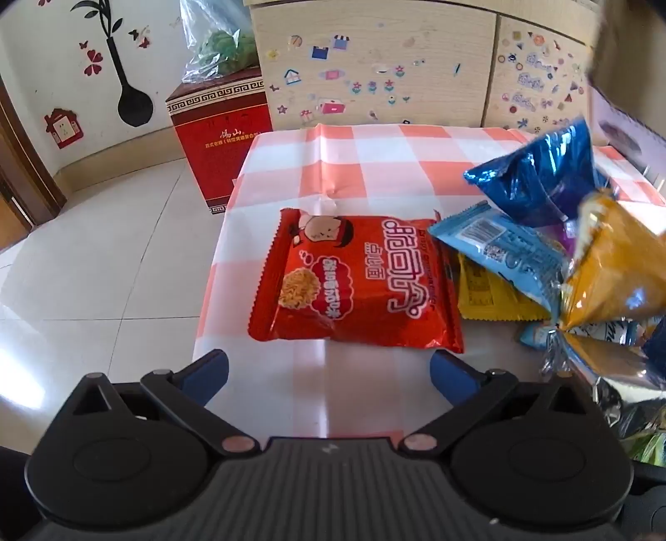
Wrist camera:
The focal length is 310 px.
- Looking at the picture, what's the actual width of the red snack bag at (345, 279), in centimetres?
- Probably around 9.8cm.
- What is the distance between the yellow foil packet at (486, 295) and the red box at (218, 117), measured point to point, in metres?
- 0.529m or so.
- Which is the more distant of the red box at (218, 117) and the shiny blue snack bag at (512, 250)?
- Farther: the red box
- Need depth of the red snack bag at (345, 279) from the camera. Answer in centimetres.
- About 14.7cm from the camera.
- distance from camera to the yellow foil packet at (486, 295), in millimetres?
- Looks like 148mm.
